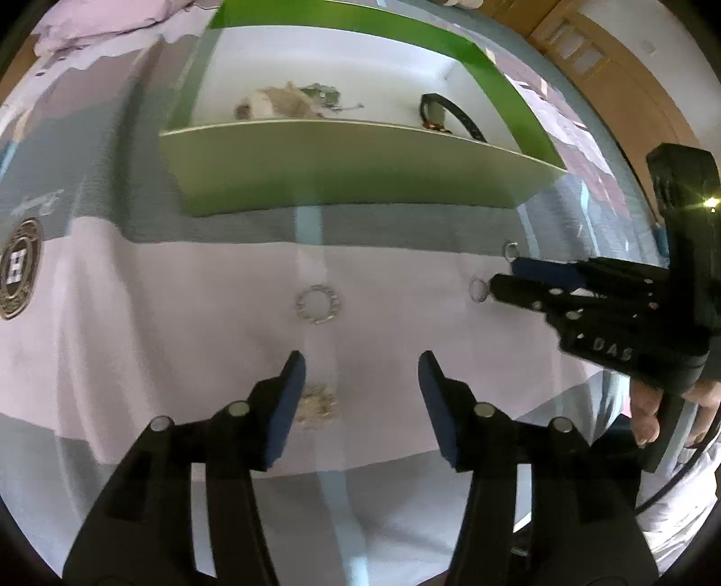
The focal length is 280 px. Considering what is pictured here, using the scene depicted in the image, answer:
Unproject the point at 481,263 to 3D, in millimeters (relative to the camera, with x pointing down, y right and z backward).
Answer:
(-18, 94, -200)

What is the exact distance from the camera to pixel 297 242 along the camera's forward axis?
0.16 meters

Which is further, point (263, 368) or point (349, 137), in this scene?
point (263, 368)

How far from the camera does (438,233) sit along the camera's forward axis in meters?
0.19

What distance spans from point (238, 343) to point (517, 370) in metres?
0.20

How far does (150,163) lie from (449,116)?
28.2cm

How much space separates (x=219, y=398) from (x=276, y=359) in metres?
0.04

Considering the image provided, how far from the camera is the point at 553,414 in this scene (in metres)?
0.19

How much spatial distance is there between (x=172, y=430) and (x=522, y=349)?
0.23 meters

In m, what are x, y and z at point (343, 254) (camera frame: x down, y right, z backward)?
(-0.020, -0.011, -0.166)

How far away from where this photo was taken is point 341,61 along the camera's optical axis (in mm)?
224

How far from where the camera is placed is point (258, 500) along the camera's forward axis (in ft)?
0.36

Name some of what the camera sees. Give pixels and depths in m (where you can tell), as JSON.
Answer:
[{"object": "beaded ring", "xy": [318, 304]}, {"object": "green box", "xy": [352, 167], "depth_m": 0.138}]

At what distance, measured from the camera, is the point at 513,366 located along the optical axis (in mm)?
185

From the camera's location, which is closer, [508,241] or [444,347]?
[444,347]

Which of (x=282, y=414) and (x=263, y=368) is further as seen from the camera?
(x=263, y=368)

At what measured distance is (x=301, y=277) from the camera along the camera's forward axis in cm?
15.4

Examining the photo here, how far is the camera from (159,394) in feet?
0.35
